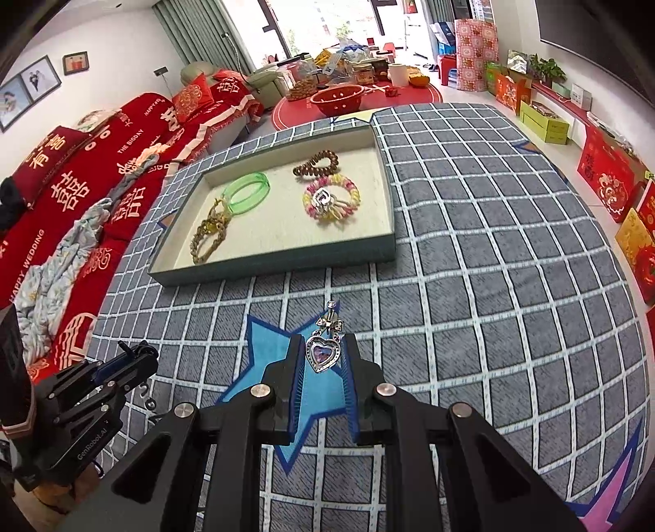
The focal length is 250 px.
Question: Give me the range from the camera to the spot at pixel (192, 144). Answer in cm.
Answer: Approximately 117.4 cm.

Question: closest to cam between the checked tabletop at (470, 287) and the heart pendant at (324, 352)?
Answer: The heart pendant is closest.

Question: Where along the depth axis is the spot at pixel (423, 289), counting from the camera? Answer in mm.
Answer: Estimated at 190 mm.

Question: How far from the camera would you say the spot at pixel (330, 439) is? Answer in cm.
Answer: I'd say 15.1 cm.

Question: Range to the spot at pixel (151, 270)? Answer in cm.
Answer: It's roughly 27.1 cm from the lens.

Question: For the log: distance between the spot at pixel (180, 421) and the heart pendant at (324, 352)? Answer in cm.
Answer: About 8.6 cm.

